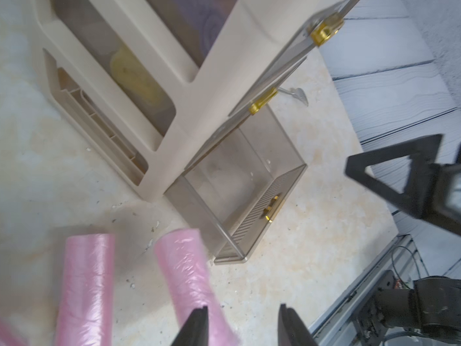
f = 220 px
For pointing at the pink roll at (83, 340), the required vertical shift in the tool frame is down.
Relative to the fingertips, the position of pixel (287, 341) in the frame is lower.
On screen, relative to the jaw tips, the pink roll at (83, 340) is lower.
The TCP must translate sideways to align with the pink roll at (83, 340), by 12.0 centimeters to the left.
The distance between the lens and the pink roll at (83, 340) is 17.0 centimeters.
